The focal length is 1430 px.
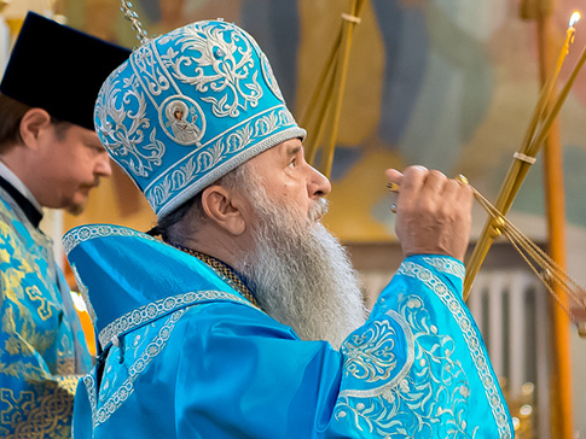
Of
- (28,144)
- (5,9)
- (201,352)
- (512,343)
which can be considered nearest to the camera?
(201,352)

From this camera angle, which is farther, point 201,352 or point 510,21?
point 510,21

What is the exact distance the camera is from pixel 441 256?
1.73m

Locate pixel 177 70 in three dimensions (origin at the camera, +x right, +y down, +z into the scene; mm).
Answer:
(-147, -190, 1831)

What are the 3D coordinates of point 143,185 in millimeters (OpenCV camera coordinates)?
(-197, -45, 1901)

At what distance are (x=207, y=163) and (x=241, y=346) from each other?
283mm

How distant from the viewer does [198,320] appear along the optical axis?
169cm

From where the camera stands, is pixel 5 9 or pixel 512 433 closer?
pixel 512 433

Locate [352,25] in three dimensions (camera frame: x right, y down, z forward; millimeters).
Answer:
(96, -312, 2303)

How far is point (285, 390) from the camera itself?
1.62m

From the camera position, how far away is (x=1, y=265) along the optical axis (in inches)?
106

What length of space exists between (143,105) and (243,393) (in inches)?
17.2

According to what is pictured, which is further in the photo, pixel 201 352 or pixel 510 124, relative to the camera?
pixel 510 124

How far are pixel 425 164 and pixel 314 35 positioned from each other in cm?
76

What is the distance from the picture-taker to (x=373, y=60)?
639 cm

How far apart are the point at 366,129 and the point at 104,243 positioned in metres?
4.60

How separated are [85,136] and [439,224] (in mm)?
1310

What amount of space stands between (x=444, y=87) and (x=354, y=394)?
4.87 meters

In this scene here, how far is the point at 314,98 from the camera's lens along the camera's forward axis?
2557mm

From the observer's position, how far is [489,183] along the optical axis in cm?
631

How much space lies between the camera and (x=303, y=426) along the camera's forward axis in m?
1.61

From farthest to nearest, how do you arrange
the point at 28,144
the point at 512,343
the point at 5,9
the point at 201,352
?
1. the point at 512,343
2. the point at 5,9
3. the point at 28,144
4. the point at 201,352

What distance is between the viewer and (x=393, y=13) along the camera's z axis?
6.39 m
